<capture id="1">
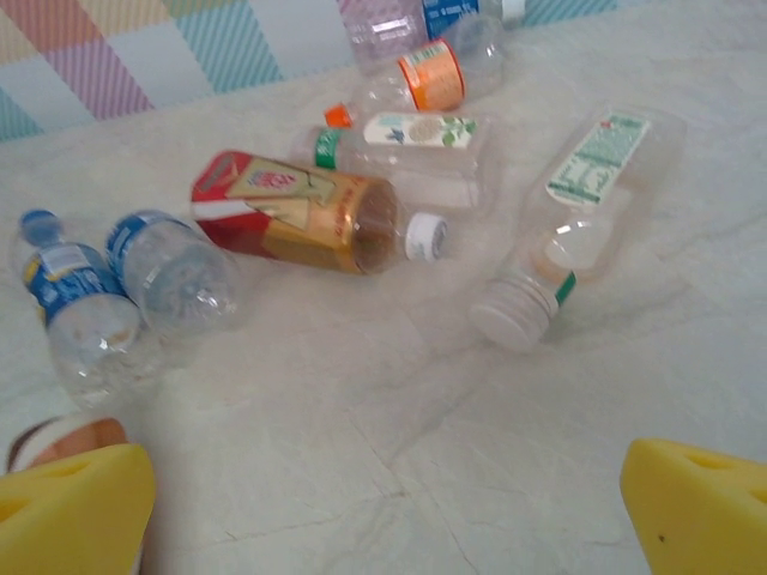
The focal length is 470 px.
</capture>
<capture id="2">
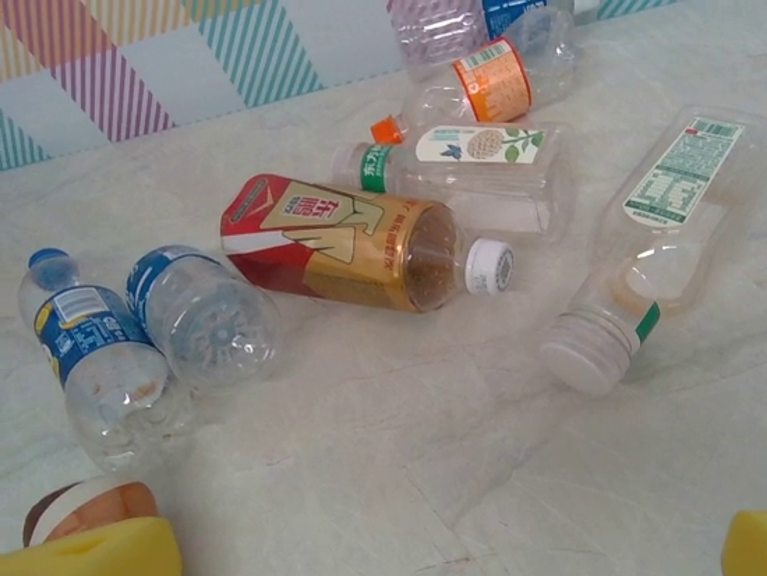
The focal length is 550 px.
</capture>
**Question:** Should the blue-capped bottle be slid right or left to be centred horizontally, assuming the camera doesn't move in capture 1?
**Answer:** right

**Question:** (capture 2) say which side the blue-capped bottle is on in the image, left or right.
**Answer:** left

